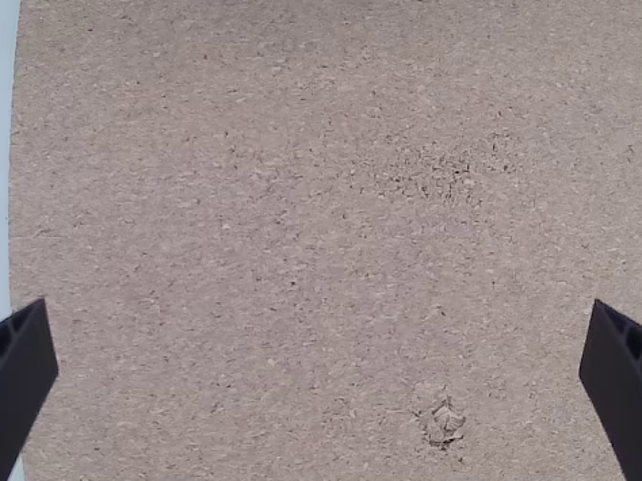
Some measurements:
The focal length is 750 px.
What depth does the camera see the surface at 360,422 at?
19.7 centimetres
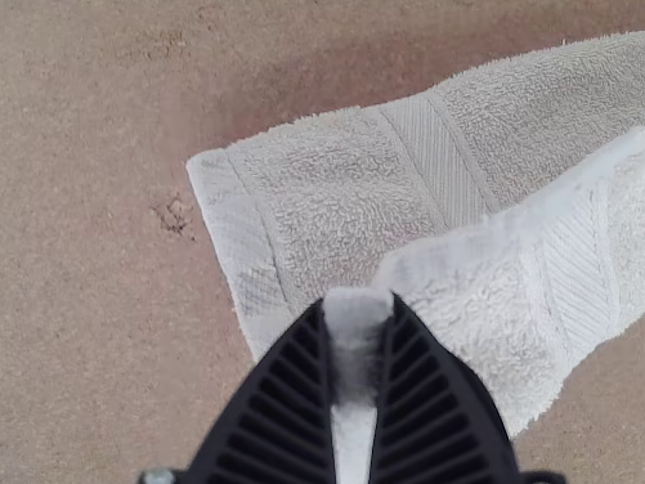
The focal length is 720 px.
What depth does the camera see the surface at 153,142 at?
25.8 centimetres
